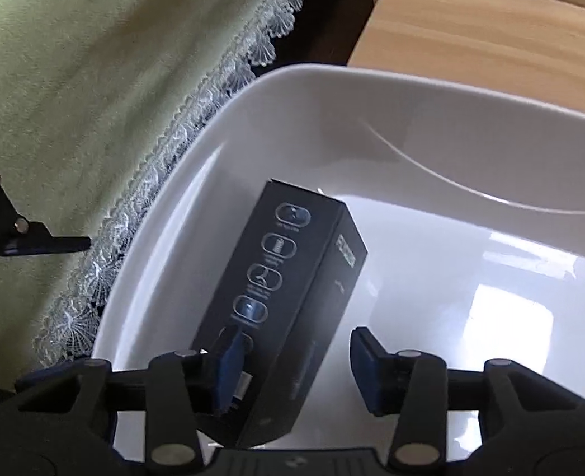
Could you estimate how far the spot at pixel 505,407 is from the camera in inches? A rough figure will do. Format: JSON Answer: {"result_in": 3}
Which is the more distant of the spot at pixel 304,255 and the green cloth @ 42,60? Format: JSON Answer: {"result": "green cloth @ 42,60"}
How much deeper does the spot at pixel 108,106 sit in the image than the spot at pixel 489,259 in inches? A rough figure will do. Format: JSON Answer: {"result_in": 3}
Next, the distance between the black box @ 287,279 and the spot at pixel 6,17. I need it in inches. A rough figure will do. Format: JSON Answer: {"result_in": 11}
